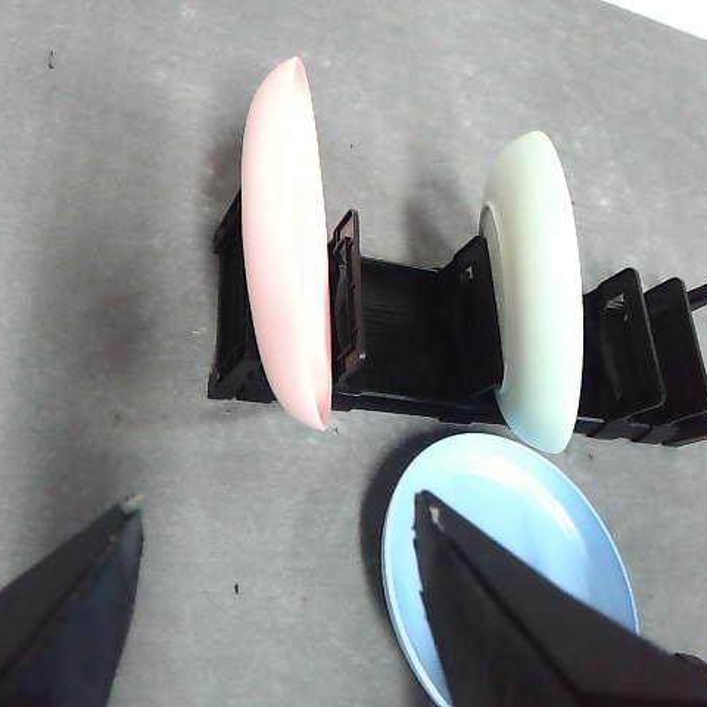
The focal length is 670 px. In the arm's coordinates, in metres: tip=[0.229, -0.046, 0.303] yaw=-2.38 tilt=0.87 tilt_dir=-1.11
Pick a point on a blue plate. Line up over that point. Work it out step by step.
Blue plate: at (489, 477)
Where the gripper would land: (108, 632)
Error right in the picture: about 0.249 m
Error up in the picture: about 0.103 m
Picture right, in the arm's axes = (cos(yaw), sin(yaw)) = (cos(-2.38), sin(-2.38)) = (-0.724, -0.690)
Picture up, in the arm's axes = (-sin(yaw), cos(yaw)) = (0.690, -0.724)
Move = error right * picture right + error up * picture up = 0.249 * (-0.724, -0.690) + 0.103 * (0.690, -0.724) = (-0.109, -0.246) m
Goal = tip + move = (0.229, -0.046) + (-0.109, -0.246) = (0.120, -0.292) m
Distance to move = sqrt((-0.109)^2 + (-0.246)^2) = 0.269 m
Lined up to begin with (within 0.02 m)? 0.269 >= 0.02, so no
